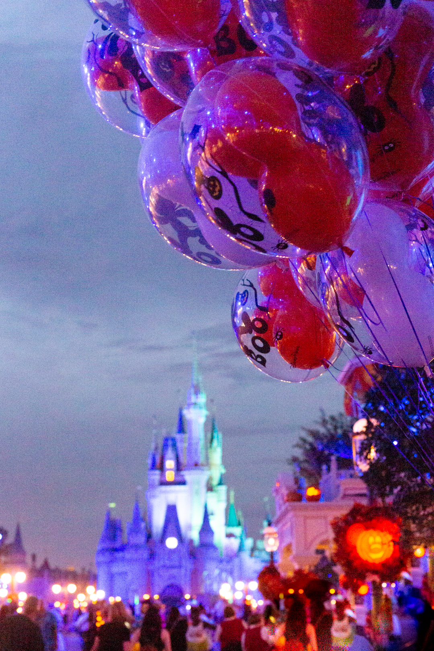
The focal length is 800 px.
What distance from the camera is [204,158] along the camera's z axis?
10.9 ft

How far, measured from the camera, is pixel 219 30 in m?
3.68

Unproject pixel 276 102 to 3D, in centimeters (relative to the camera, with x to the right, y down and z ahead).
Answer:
(23, -87, 312)

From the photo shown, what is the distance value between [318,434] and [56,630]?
23.7m

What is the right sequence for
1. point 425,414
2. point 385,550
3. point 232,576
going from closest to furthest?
point 425,414 → point 385,550 → point 232,576

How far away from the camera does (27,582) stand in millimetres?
63906

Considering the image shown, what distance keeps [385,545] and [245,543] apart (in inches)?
2650

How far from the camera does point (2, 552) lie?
2453 centimetres

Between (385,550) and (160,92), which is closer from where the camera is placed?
(160,92)

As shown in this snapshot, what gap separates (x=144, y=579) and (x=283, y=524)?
50318 millimetres

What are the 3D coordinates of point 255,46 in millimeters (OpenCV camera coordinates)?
(179, -1287, 3691)

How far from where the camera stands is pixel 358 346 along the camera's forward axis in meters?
3.97

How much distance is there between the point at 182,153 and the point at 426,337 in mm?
1397

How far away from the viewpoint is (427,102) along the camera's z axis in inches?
140

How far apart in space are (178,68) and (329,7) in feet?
3.53

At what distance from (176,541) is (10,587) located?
132 ft

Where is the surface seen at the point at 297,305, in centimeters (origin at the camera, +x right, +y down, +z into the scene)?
(46, -12, 456)

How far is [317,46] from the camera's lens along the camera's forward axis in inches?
125

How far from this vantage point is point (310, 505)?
20.2 m

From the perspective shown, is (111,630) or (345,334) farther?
(111,630)

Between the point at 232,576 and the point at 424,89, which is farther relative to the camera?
the point at 232,576

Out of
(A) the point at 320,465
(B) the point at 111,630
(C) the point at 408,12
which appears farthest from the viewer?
(A) the point at 320,465

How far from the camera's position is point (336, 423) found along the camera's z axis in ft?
113
